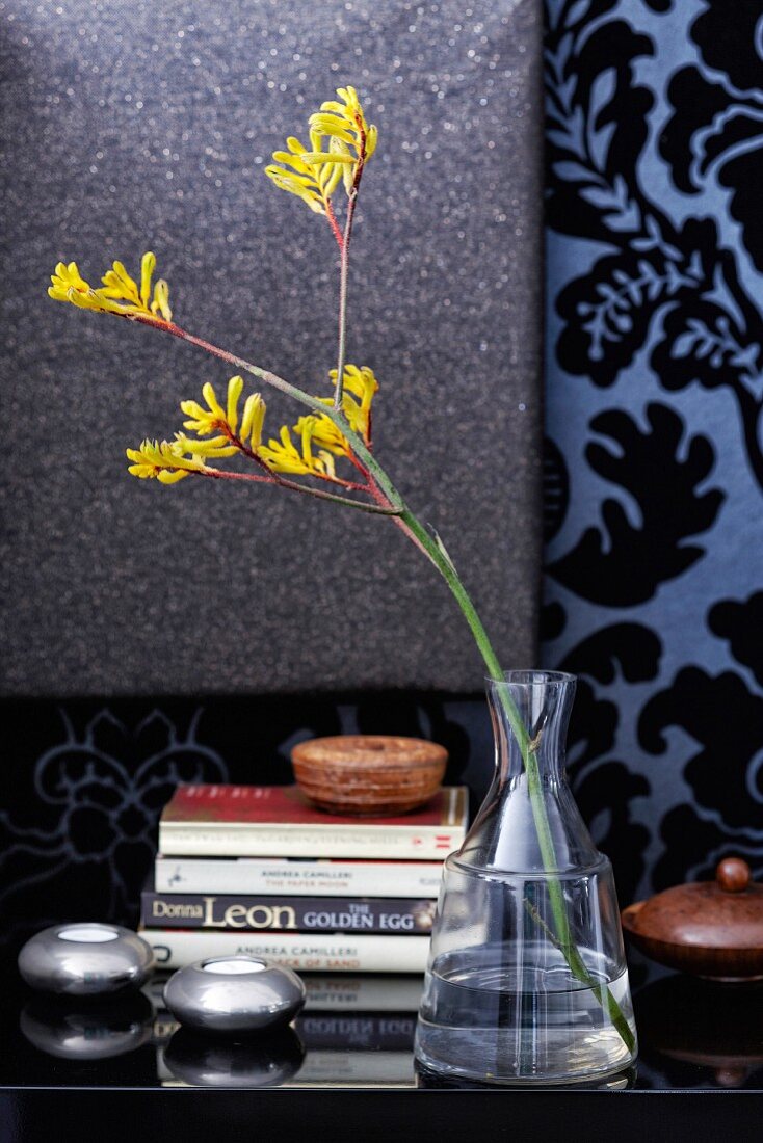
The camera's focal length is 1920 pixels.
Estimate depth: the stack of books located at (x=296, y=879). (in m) 1.29 m.
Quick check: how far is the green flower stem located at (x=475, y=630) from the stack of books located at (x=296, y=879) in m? 0.28 m.
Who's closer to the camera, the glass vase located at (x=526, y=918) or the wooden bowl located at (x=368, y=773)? The glass vase.
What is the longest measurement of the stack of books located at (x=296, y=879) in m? 0.20 m.
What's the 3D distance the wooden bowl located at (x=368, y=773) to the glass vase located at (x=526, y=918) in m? 0.23 m.
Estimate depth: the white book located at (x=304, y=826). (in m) 1.31 m.
